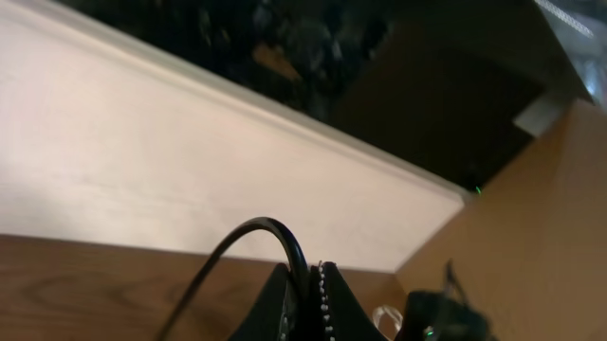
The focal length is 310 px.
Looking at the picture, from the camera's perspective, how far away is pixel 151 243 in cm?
61.8

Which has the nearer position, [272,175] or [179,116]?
[179,116]

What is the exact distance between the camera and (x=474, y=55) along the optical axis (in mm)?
856

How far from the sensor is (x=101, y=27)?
0.39 meters

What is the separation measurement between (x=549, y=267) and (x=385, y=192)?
45.9 centimetres

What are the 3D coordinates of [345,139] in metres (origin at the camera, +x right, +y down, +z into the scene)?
(0.088, -0.068, 0.679)

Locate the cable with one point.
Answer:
(281, 235)

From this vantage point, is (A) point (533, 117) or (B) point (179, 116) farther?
(A) point (533, 117)

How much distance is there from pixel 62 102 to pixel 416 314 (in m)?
0.49

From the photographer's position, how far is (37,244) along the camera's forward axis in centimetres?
51.0

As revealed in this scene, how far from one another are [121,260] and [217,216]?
190 mm

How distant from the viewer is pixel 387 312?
0.92m

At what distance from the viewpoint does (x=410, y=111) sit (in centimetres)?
92.3

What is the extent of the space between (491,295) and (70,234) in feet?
3.35

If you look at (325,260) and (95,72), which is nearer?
(95,72)

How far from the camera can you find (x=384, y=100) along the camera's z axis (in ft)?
3.06

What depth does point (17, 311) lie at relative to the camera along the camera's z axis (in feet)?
1.42

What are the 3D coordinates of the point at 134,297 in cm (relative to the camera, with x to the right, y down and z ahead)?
(-30.1, 22.3, 53.6)
